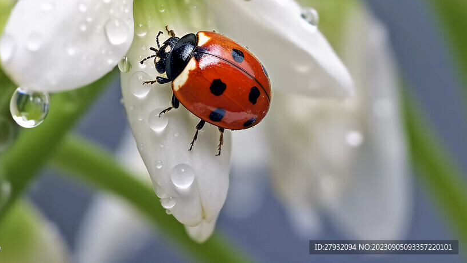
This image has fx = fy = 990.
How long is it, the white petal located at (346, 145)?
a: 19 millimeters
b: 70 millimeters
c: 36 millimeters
a
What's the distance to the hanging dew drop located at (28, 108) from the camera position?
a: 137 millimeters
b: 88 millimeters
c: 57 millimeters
c
